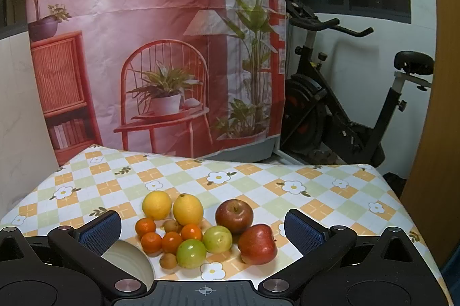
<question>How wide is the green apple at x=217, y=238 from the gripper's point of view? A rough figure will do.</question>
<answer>A gripper closing on the green apple at x=217, y=238 needs an opening of about 5 cm.</answer>
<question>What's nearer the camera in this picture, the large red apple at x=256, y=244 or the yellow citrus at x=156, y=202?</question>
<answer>Of the large red apple at x=256, y=244 and the yellow citrus at x=156, y=202, the lower depth value goes to the large red apple.</answer>
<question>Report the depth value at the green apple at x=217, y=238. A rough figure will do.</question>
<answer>In this image, the depth of the green apple at x=217, y=238 is roughly 37 cm.</answer>
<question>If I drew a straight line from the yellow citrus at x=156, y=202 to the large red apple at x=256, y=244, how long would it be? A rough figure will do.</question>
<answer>The actual distance between the yellow citrus at x=156, y=202 and the large red apple at x=256, y=244 is close to 20 cm.</answer>
